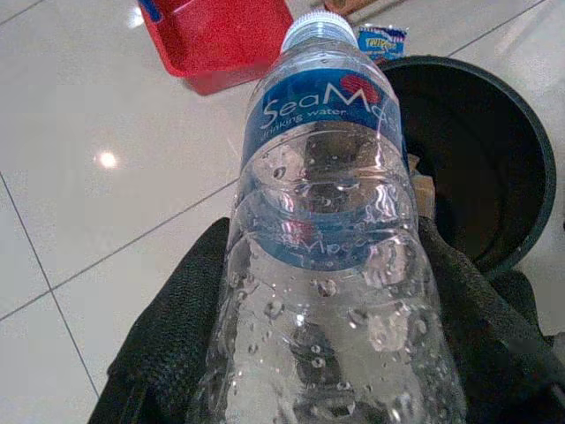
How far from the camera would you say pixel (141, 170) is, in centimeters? 69.8 cm.
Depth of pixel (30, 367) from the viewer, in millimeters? 675 mm.
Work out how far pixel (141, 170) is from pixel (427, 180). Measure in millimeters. 531 mm.
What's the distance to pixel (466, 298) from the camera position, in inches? 2.7 in.
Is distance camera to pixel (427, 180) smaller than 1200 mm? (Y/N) Y.
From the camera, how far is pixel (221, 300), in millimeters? 69 mm.
